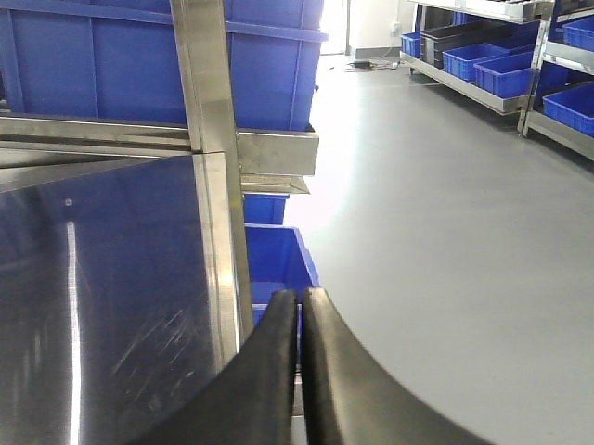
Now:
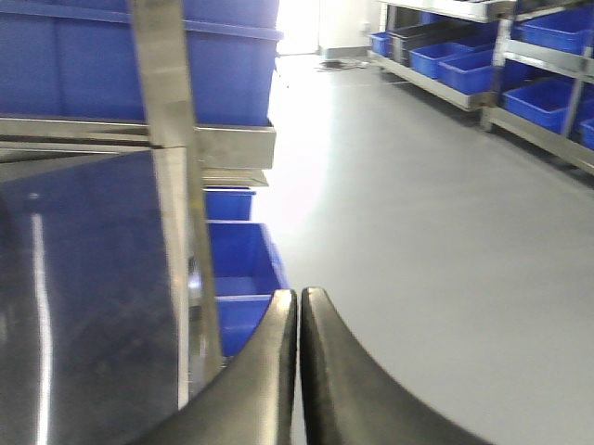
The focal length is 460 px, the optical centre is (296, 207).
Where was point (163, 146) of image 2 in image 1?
[203, 151]
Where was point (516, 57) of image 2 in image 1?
[555, 59]
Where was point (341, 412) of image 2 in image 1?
on the gripper
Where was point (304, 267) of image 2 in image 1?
[334, 273]
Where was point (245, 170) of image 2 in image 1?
[285, 176]
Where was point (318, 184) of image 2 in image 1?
[348, 187]
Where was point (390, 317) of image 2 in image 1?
[423, 328]
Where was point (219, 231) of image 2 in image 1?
[251, 234]
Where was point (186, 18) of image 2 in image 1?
[228, 19]
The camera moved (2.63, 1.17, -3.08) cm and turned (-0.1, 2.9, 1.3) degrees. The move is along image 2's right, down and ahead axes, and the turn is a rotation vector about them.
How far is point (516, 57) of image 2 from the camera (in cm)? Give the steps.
Same point in image 1: (555, 59)
Lens distortion: small
With the camera's turn undone = (555, 59) rotated by (0.1, -2.9, -1.3) degrees = (522, 57)
Shift in x = 522 - 516 = 6 px, too small to triangulate
Estimated depth: about 275.4 cm
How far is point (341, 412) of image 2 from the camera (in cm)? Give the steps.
Same point in image 1: it moves with the camera, so can't triangulate
Estimated depth: about 7.0 cm
